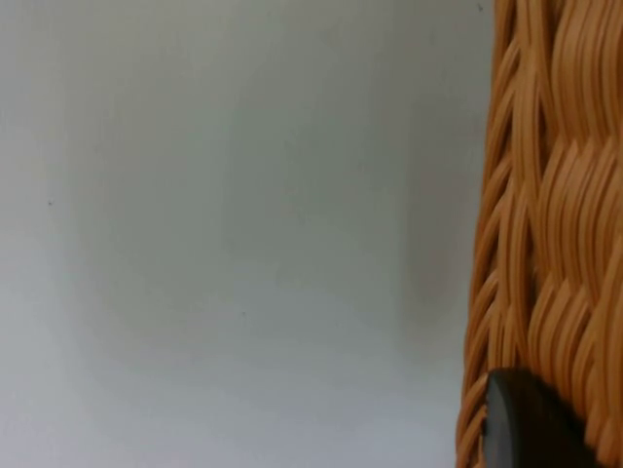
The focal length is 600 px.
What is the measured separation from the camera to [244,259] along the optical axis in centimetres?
25.4

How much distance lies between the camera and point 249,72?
0.244 meters

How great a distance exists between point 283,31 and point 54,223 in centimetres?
11.8

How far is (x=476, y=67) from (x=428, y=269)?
0.336ft

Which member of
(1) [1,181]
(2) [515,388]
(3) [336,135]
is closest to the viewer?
(2) [515,388]

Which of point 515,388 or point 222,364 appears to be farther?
point 222,364

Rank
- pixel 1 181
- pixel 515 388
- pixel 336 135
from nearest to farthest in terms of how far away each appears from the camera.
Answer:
pixel 515 388 → pixel 1 181 → pixel 336 135

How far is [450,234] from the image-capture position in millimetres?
303

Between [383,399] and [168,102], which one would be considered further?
[383,399]

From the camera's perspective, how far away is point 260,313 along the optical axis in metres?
0.260

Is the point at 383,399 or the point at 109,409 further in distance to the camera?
the point at 383,399

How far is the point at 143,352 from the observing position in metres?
0.239

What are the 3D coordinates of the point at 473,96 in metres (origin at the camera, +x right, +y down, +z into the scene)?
(0.079, -0.074, 0.298)

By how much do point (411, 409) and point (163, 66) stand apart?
0.662 feet

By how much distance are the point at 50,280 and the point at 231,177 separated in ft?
0.258

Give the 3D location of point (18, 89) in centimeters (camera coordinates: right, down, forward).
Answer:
(-10.2, -5.3, 20.7)

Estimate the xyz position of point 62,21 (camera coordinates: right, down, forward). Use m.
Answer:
(-0.088, -0.078, 0.211)

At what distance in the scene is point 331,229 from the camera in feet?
0.890

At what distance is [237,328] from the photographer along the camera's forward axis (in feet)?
0.841

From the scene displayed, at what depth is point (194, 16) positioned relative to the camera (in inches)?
9.09

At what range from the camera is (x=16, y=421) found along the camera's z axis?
0.726 ft

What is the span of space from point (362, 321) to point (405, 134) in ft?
0.299

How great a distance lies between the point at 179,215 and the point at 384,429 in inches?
5.91
